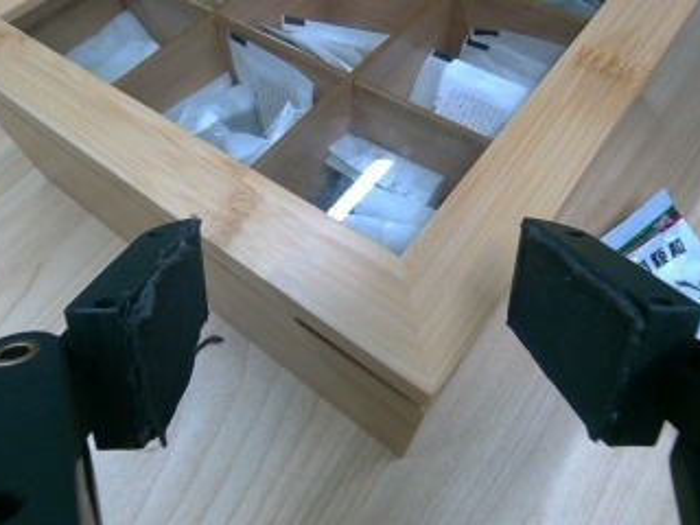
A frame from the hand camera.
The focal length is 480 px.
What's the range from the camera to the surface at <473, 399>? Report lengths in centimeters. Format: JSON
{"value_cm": 18.4}
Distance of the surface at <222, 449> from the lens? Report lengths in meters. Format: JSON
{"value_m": 0.176}
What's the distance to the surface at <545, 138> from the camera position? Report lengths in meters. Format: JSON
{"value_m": 0.131}
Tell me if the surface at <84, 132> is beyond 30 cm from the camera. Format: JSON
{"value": false}
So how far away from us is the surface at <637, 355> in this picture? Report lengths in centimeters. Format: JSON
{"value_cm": 7.3}
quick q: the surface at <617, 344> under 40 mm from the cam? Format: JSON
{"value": false}
